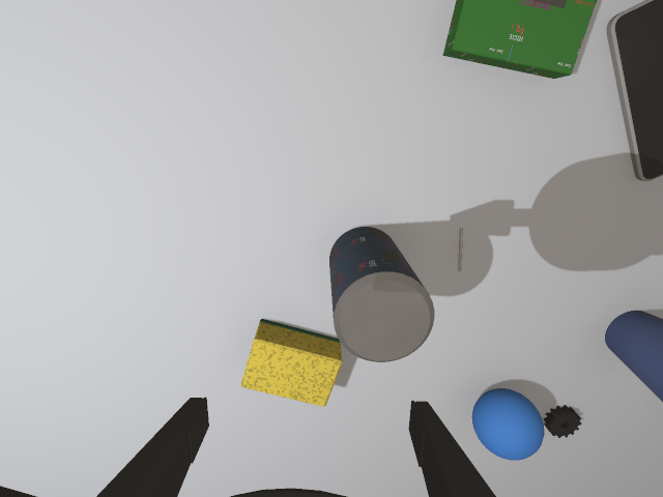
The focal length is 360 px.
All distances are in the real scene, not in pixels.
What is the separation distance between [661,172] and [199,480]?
1.896ft

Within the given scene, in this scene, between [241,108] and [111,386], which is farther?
[111,386]

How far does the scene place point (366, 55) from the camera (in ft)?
0.96

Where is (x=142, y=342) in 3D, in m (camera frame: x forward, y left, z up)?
(0.367, 0.193, -0.096)

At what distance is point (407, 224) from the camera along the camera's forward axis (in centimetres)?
33.7

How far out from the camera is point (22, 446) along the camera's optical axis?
40.3 cm

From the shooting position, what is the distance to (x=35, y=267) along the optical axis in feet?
1.11

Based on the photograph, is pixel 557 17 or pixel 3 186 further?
pixel 3 186

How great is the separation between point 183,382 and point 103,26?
33.4 centimetres

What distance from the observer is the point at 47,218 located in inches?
12.79

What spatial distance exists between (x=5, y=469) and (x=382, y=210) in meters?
0.52

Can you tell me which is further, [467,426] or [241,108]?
[467,426]

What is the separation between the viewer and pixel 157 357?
1.223 ft

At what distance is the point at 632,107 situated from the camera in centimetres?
30.3

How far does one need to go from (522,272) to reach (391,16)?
0.861 ft

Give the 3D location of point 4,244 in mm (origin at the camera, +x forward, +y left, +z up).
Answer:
(331, 302, 3)

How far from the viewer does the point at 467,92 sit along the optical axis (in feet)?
0.99
